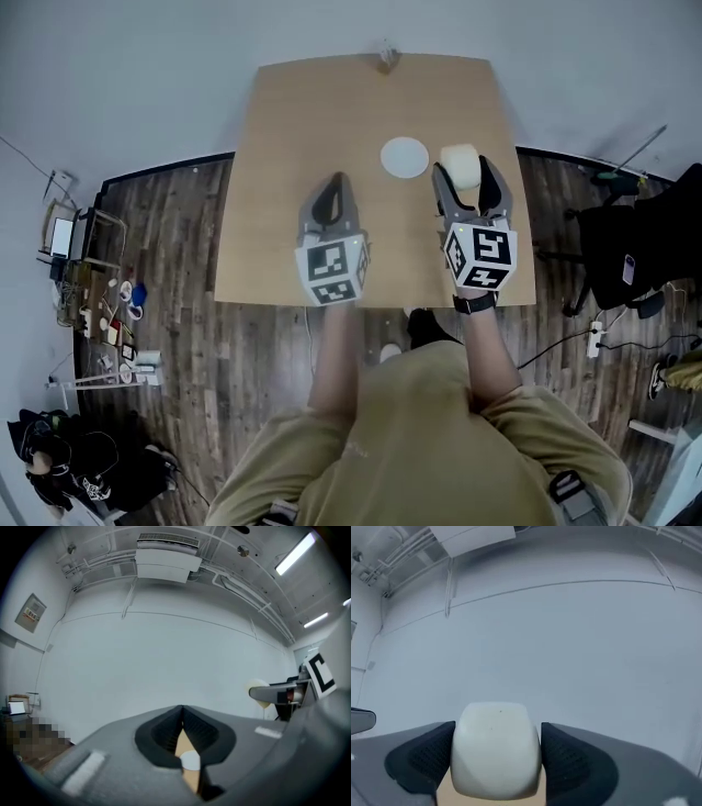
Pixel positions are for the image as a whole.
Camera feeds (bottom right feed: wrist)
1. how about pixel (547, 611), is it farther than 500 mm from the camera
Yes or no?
yes
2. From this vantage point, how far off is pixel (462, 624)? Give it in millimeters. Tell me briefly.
Somewhere near 1043 mm.
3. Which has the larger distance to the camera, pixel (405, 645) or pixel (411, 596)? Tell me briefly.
Pixel (411, 596).
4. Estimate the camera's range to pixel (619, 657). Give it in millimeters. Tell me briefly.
Roughly 831 mm.
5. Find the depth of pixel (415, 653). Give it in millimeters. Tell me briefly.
Depth: 1044 mm.
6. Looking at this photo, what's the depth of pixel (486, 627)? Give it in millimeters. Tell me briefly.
Maybe 1001 mm.
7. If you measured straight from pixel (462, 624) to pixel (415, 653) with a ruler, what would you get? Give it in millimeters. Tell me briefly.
Around 657 mm.
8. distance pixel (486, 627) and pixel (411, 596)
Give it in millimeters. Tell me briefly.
Somewhere around 1575 mm.
